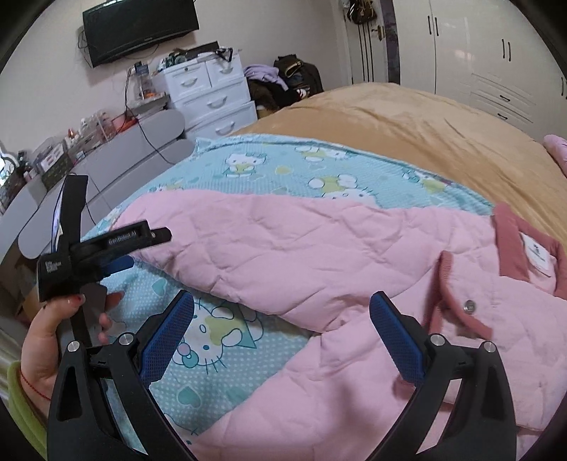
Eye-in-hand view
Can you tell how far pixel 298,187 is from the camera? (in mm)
The estimated depth of pixel 298,187 from the camera is 376mm.
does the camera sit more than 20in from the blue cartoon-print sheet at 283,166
no
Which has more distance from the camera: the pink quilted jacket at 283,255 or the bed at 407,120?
Of the bed at 407,120 and the pink quilted jacket at 283,255, the one sitting further away is the bed.
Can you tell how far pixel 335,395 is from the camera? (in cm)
Pixel 335,395 is at a depth of 13.9cm.
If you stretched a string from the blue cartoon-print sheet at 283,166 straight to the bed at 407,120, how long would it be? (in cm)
Measured in 3D, the distance from the blue cartoon-print sheet at 283,166 to the bed at 407,120 is 50.6cm.
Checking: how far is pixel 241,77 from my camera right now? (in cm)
The z-distance from the camera to pixel 241,77 is 117.9cm.
